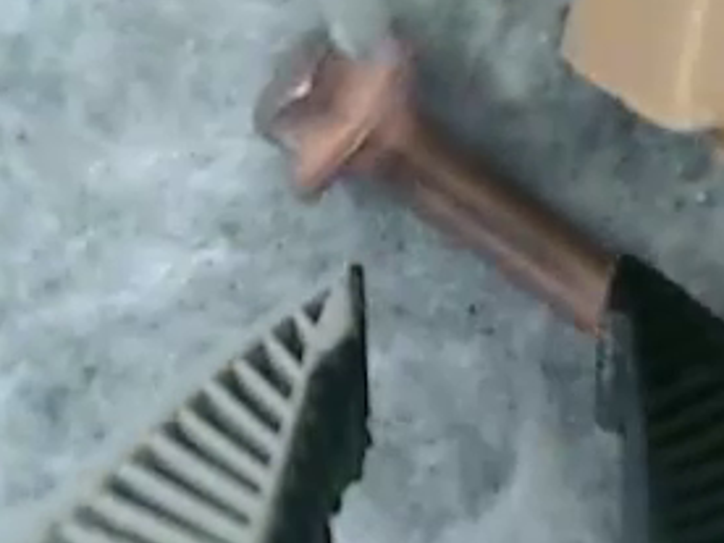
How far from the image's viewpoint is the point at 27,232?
13.7cm

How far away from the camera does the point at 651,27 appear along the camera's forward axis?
0.305 ft

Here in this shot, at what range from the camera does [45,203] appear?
0.136 m

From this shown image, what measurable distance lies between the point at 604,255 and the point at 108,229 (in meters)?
0.056

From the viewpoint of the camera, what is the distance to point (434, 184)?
0.428 ft

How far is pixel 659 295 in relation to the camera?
0.400 ft

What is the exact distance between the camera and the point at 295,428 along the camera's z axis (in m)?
0.104

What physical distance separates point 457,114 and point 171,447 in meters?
0.051

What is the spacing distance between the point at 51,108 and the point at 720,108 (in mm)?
77

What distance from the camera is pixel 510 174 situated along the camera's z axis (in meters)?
0.134

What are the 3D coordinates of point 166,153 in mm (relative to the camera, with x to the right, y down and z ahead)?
(-22, -13, 134)

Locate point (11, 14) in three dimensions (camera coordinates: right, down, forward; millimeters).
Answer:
(-37, -28, 131)

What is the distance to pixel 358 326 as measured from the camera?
0.393 ft

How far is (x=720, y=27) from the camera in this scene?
0.086 metres

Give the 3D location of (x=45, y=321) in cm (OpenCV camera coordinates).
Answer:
(-3.6, 0.5, 14.0)

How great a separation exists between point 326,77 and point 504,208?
0.080 feet

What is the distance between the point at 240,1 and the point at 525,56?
3.2 cm
